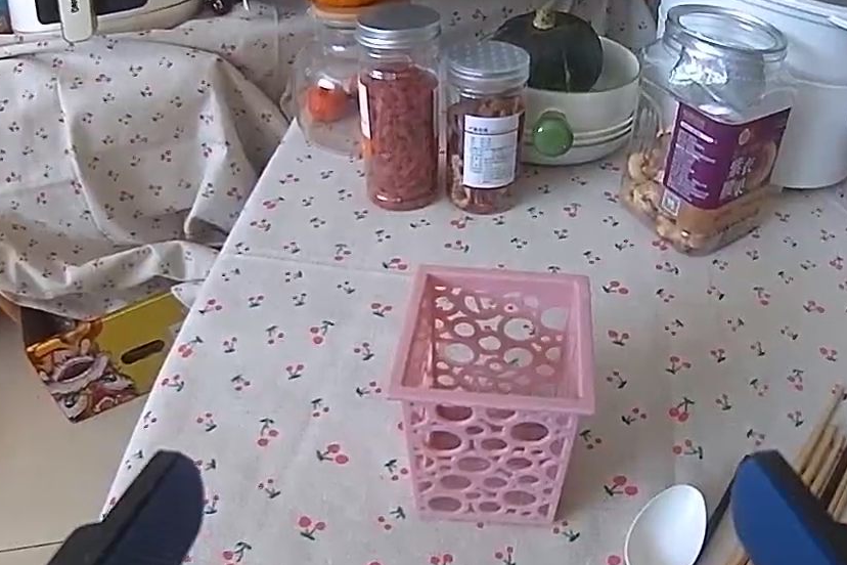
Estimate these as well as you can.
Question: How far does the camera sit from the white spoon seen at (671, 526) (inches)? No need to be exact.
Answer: approx. 11 inches

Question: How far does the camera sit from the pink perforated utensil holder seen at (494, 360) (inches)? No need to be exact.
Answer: approx. 12 inches

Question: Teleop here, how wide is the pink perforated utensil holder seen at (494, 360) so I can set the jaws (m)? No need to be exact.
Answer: approx. 0.07 meters

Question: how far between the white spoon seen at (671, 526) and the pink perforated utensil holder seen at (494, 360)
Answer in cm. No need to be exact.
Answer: approx. 12 centimeters

